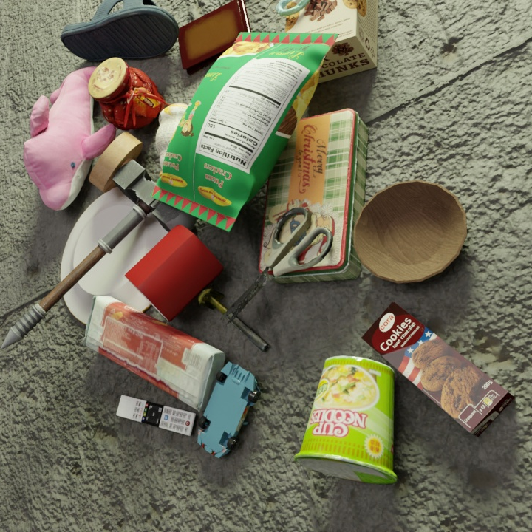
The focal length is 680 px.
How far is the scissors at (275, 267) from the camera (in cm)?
78.6
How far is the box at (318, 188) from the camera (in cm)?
81.1
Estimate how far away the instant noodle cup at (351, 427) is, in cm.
68.0
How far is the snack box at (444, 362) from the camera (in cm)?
67.4
